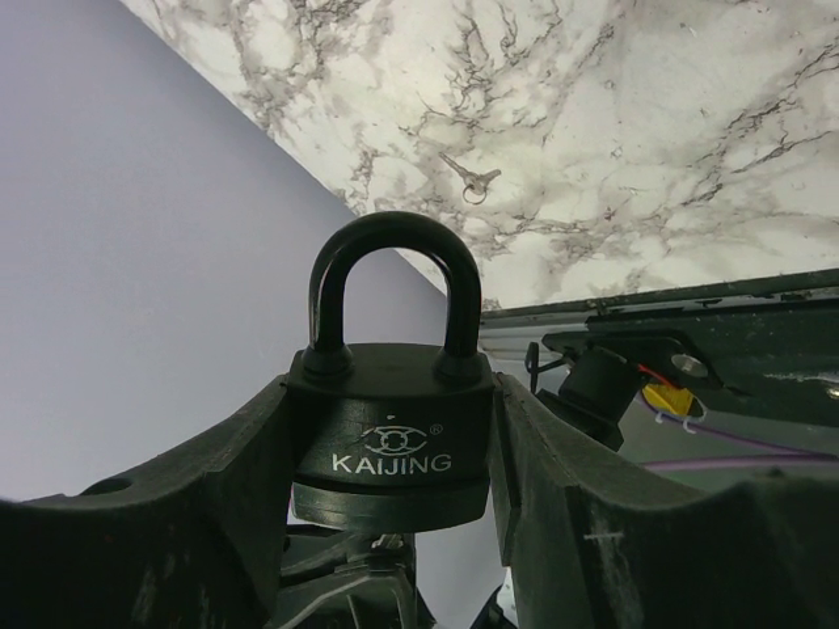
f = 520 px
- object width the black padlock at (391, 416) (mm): 54
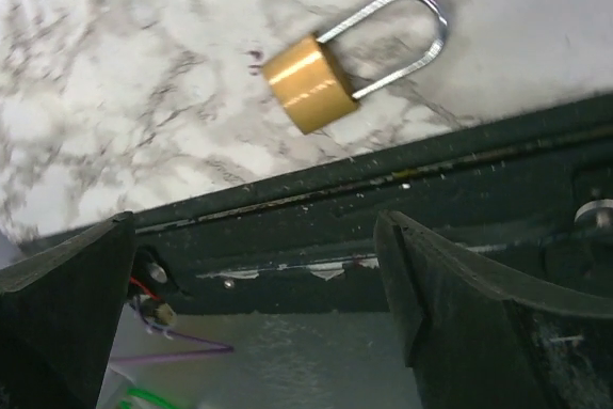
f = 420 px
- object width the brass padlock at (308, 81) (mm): 46
